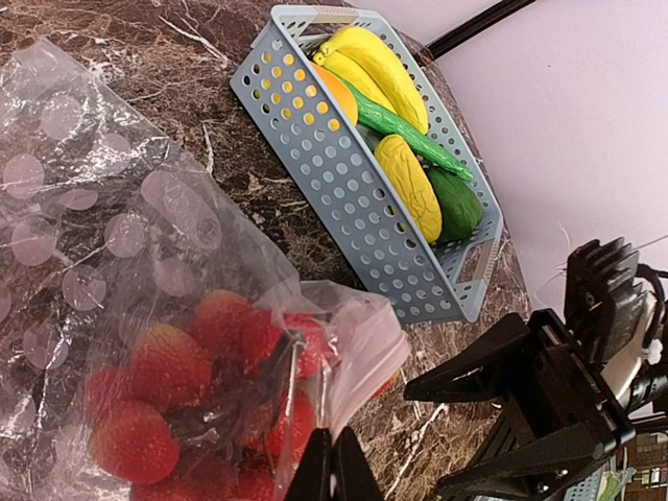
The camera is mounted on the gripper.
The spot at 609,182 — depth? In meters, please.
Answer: Around 0.567 meters
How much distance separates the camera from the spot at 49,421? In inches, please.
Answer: Around 5.2 inches
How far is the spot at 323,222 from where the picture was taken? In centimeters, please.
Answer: Around 30.9 centimeters
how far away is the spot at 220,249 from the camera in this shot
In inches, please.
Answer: Around 9.4 inches
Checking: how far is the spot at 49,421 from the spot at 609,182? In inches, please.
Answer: Around 34.6 inches
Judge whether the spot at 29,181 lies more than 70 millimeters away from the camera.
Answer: Yes
